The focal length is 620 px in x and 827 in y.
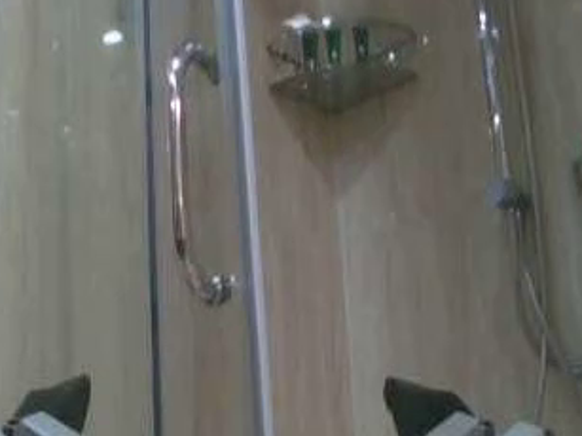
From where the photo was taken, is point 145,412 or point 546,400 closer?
point 145,412

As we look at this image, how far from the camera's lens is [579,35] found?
102.6cm

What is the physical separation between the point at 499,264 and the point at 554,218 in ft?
0.32

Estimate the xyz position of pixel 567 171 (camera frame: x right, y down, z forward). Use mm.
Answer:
(419, -55, 1014)

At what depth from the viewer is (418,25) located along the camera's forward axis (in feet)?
3.92

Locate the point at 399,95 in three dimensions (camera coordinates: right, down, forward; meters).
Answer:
(0.202, -0.175, 1.212)

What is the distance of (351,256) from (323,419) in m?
0.25

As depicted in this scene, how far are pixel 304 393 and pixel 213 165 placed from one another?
0.70 m

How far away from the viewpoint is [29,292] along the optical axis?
0.69 meters

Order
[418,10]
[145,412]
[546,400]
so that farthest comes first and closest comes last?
[418,10]
[546,400]
[145,412]

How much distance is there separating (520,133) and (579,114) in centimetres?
8.5

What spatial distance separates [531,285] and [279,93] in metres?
0.50

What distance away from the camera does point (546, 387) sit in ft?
3.25

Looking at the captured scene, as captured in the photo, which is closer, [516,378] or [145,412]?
[145,412]

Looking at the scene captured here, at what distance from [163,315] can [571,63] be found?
2.689ft

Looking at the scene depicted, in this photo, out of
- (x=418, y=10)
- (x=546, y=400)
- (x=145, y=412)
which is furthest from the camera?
(x=418, y=10)

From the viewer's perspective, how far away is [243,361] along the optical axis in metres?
0.43

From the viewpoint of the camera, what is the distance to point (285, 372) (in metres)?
1.05

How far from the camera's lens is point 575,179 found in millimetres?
1007

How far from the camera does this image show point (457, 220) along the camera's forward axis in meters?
1.11

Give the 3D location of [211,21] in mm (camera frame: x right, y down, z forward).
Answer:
(-63, -117, 488)

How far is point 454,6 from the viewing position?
45.41 inches
